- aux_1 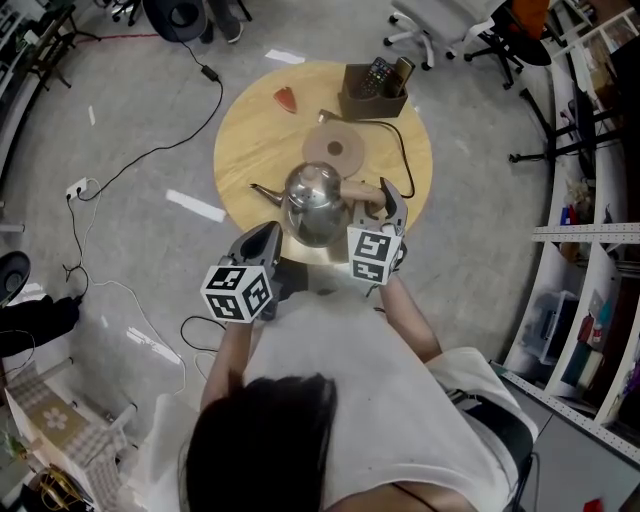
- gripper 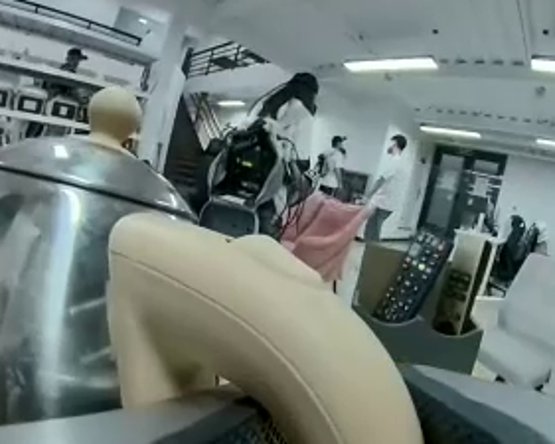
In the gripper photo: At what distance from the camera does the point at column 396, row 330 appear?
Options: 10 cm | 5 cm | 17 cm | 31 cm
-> 31 cm
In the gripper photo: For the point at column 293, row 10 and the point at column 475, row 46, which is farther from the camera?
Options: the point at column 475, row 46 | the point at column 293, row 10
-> the point at column 293, row 10
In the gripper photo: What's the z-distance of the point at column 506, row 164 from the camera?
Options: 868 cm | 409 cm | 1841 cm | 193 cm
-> 409 cm
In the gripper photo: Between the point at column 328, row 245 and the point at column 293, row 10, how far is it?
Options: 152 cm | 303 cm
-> 303 cm
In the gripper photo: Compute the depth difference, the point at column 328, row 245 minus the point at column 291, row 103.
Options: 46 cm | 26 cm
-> 46 cm
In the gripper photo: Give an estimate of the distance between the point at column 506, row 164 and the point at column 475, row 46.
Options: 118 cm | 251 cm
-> 251 cm
